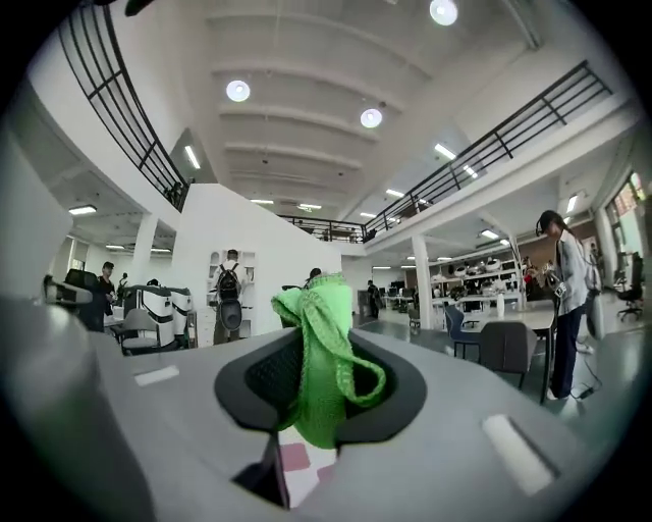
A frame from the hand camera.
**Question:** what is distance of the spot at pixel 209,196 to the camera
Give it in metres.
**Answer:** ~3.033 metres

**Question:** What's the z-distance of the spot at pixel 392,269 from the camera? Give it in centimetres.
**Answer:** ~663.1 centimetres

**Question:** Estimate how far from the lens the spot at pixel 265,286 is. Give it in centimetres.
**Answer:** ~302.0 centimetres

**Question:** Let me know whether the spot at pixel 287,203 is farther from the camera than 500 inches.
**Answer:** no

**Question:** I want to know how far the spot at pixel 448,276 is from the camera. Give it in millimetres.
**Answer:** ~2904 millimetres

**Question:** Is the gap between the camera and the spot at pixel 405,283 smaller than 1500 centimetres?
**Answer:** yes

